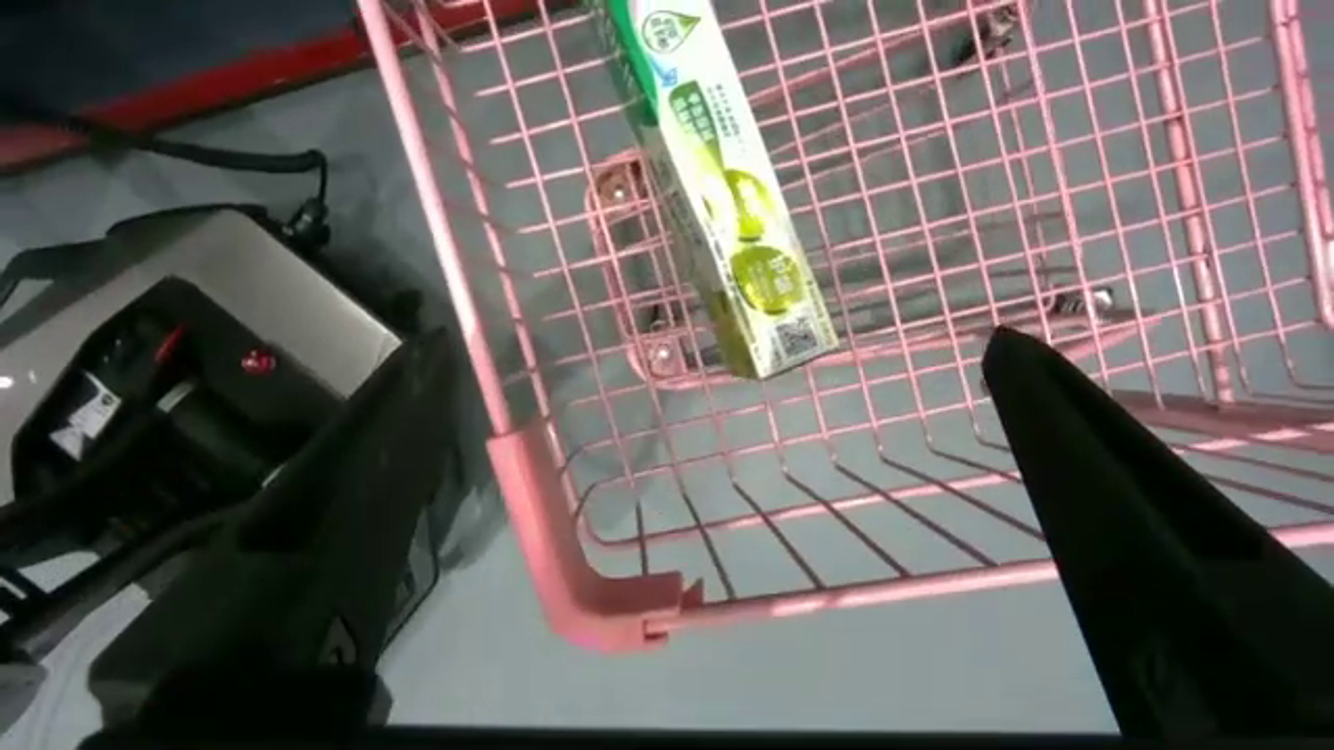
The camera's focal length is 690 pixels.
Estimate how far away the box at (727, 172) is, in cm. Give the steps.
Actual size: about 5.1 cm
Endpoints: (666, 195), (767, 157)
Apparent size = sqrt((767 - 666)^2 + (195 - 157)^2) = 108 px
Depth = focal length * actual size / apparent size = 690 * 5.1 / 108 = 32.6 cm
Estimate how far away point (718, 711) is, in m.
1.03
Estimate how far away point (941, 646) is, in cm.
98.8
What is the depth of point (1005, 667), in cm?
98.6
